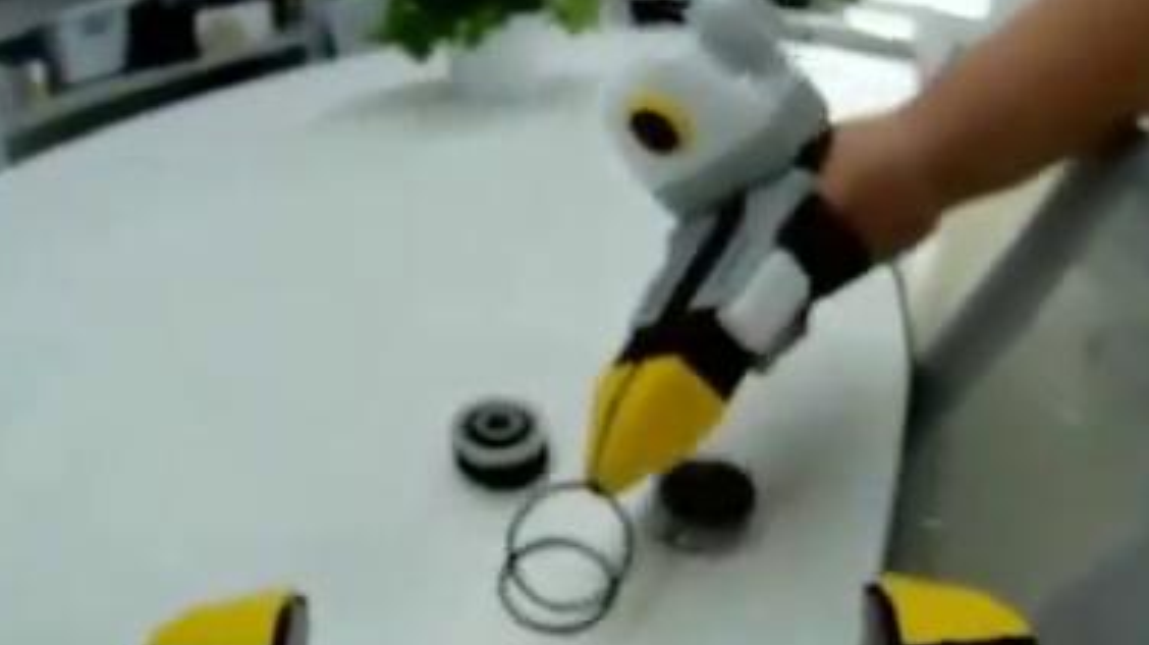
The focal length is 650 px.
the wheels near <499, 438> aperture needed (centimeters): 4.0
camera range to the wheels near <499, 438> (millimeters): 270
